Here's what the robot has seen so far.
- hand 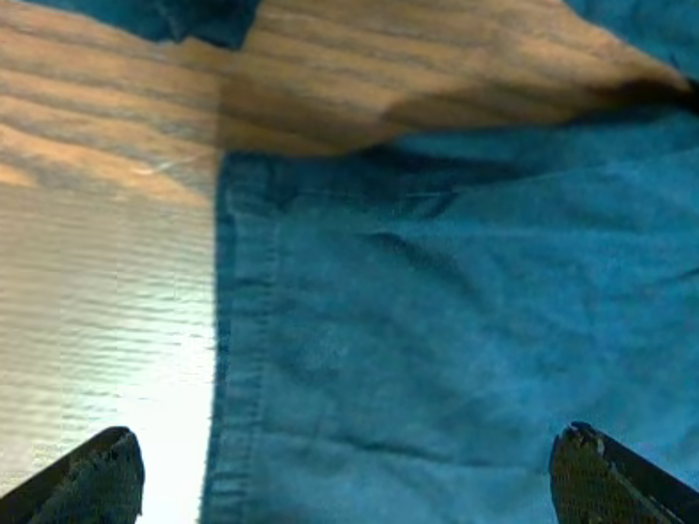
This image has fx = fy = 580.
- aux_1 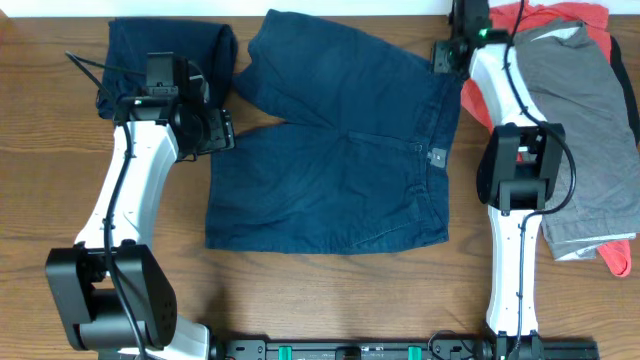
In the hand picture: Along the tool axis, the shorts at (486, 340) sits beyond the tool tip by 119 mm.
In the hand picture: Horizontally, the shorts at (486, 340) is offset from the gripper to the right.
